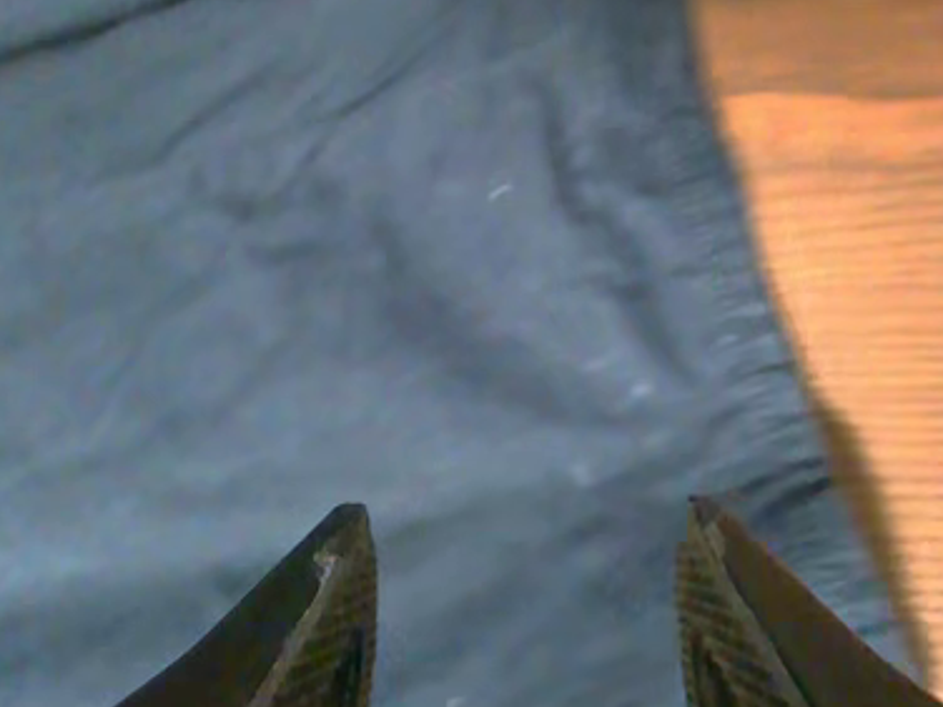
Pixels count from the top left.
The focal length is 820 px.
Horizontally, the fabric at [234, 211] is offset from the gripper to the left.
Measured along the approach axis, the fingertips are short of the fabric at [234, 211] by 154 millimeters.
